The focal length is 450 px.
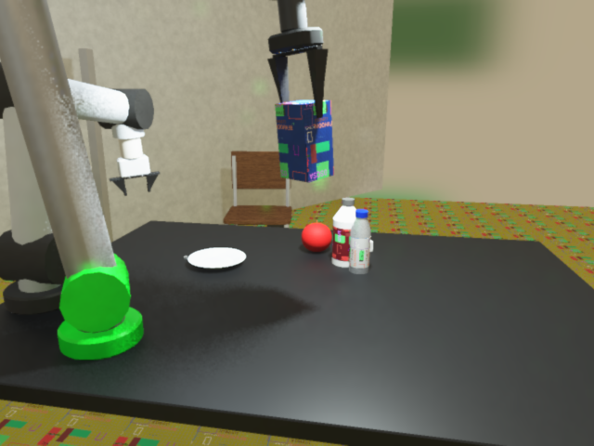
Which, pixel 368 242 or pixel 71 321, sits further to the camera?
pixel 368 242

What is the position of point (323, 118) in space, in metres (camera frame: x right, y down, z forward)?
(0.046, -0.179, 0.775)

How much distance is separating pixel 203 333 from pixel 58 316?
292mm

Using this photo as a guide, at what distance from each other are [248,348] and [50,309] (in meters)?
0.409

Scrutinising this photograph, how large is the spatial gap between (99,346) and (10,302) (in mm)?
277

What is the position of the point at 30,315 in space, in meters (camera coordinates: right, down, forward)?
(-0.504, 0.174, 0.847)

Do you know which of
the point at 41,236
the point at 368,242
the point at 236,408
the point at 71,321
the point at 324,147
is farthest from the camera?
the point at 368,242

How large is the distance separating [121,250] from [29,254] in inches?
14.93

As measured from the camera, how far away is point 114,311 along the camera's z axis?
70.5 centimetres

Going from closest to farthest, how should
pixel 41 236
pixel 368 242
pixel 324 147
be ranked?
pixel 324 147
pixel 41 236
pixel 368 242

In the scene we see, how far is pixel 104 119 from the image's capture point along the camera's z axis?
1.056 metres

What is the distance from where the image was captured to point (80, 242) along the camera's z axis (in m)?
0.676

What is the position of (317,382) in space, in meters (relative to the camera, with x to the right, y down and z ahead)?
(0.031, 0.231, 0.657)

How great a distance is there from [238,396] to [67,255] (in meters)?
0.332

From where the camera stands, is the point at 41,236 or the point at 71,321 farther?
the point at 41,236

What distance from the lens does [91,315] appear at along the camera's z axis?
27.27 inches

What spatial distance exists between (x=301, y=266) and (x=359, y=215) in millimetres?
196

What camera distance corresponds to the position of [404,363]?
706mm

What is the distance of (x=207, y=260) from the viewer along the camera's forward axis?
112.8cm

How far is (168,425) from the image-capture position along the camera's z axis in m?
1.736

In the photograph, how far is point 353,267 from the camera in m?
1.062

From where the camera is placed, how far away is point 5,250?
33.09 inches
